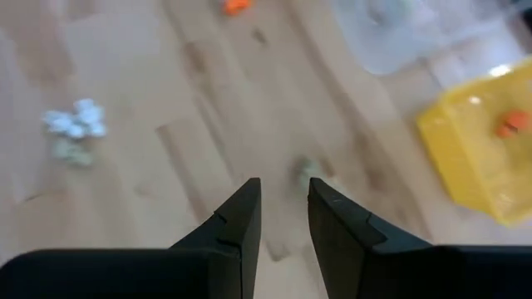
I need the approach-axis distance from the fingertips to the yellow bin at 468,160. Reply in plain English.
Along the tool axis, the yellow bin at 468,160 sits beyond the tool tip by 9.5 centimeters.
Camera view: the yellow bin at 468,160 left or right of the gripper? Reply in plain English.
Relative to my fingers, the yellow bin at 468,160 is on my right.
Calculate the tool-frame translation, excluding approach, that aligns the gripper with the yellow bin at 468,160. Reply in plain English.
The in-plane displacement from the gripper axis to the yellow bin at 468,160 amounts to 14.7 centimeters to the right and 2.7 centimeters down.
